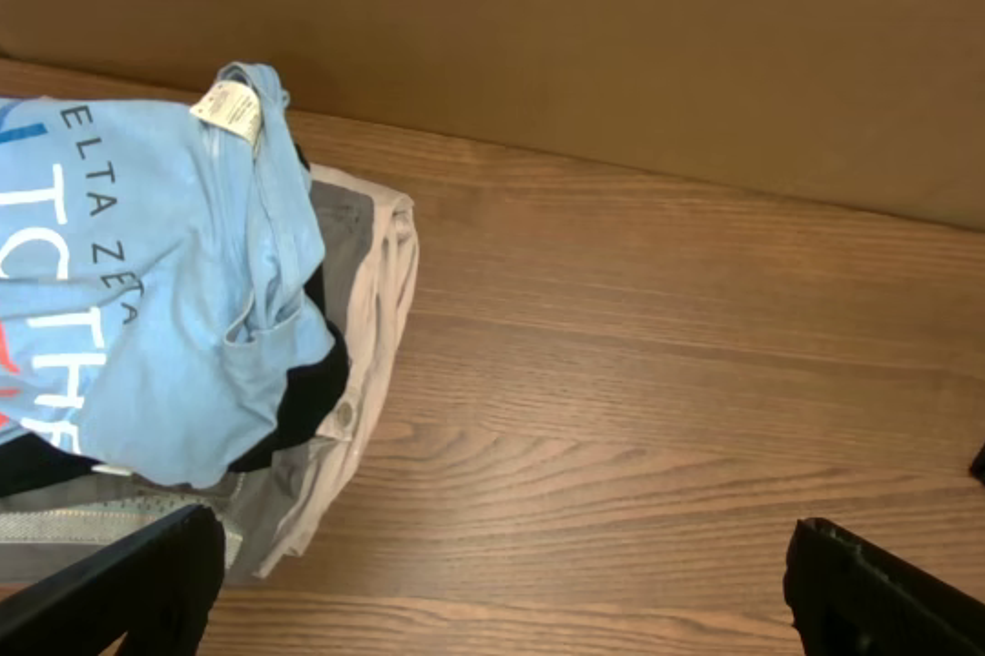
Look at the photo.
- side-to-side offset of the grey-beige garment at column 259, row 502 from fingertips
[cm] Round it. Format: JSON Positive means right.
- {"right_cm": -15}
- side-to-side offset of the light blue T-shirt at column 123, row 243 from fingertips
[cm] Round it. Format: JSON Positive means right.
- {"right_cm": -19}
- How far must you still advance to be level with the grey-beige garment at column 259, row 502? [cm] Round it. Format: JSON
- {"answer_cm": 21}
